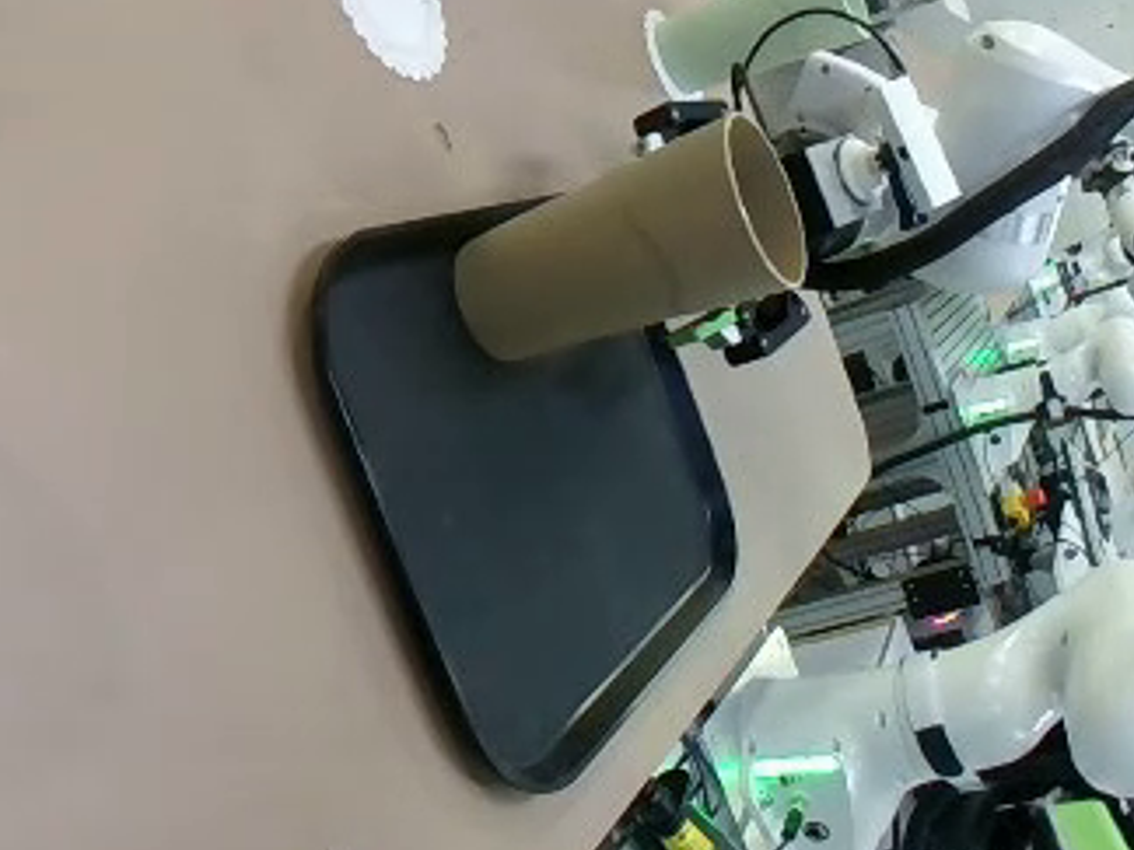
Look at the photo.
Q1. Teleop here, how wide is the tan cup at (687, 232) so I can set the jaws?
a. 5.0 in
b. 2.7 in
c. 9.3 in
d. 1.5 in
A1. b. 2.7 in

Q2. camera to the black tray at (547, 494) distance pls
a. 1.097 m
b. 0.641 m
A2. b. 0.641 m

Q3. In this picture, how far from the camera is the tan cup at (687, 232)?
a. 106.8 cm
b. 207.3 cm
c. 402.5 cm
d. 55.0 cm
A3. d. 55.0 cm

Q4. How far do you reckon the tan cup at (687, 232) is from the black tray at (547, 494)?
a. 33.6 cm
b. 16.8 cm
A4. b. 16.8 cm

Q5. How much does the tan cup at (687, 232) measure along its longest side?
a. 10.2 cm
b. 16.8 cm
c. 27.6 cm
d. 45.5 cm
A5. b. 16.8 cm

